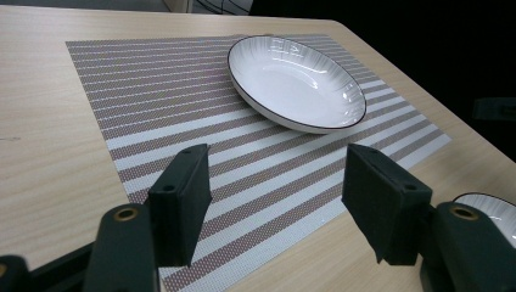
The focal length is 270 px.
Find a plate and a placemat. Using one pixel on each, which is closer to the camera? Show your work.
Plate: at (291, 82), depth: about 36.6 cm
Placemat: at (169, 106), depth: about 27.3 cm
Compare the depths: 27.3 < 36.6
Answer: placemat
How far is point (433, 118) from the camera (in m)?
0.442
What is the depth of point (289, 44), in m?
0.387
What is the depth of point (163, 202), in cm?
6.9
